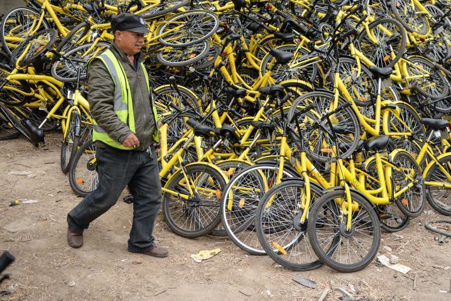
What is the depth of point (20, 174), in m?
6.035
